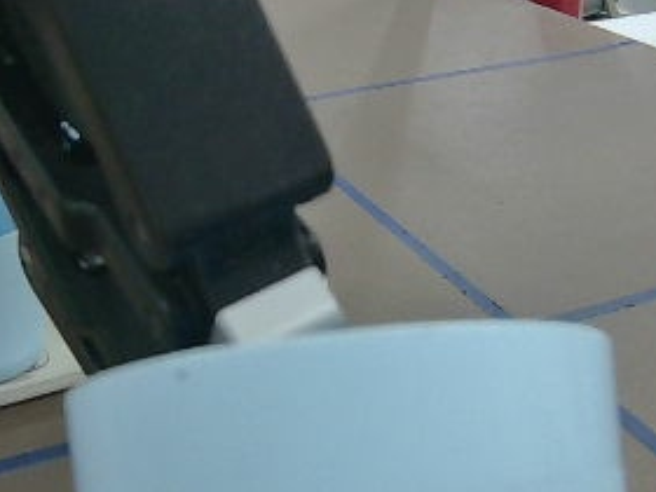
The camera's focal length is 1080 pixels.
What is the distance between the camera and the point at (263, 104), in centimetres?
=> It's about 15.7 cm away.
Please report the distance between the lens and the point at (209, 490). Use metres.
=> 0.110 m.
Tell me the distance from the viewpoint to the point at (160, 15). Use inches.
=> Roughly 6.1 in from the viewpoint.
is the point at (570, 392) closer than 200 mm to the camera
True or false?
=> True.
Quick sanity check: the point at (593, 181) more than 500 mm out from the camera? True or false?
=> True.
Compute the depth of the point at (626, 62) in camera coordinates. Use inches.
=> Somewhere near 39.1 in.
